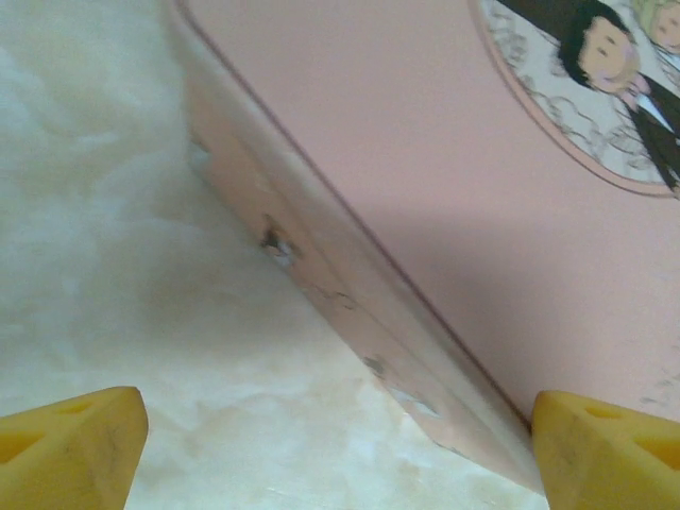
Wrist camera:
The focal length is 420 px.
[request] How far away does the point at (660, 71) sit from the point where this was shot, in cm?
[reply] approx. 12.7 cm
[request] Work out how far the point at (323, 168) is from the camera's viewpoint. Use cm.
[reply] approx. 8.9 cm
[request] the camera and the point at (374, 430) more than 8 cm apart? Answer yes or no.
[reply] yes
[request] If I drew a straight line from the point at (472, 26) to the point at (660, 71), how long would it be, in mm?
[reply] approx. 67 mm
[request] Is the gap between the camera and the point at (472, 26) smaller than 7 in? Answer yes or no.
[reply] yes
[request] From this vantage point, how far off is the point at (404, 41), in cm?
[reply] approx. 10.1 cm
